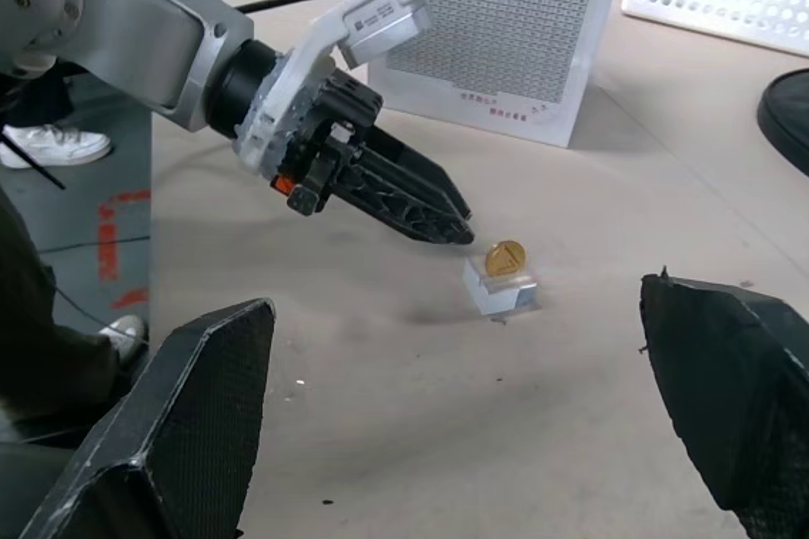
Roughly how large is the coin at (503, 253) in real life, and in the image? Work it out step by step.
Real span ≈ 1.8 cm
Edges: (501, 241), (508, 274)
Span in the image = √((508 − 501)² + (274 − 241)²) = 34 px
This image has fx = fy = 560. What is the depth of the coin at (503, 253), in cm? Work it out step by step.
Distance = focal length × real span ÷ span in the image = 560 × 1.8 ÷ 34 = 29.6 cm
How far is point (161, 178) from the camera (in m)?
0.363
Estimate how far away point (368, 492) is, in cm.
22.8
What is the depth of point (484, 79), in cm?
40.4
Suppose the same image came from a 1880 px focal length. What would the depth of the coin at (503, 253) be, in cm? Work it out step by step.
Distance = focal length × real span ÷ span in the image = 1880 × 1.8 ÷ 34 = 99.5 cm
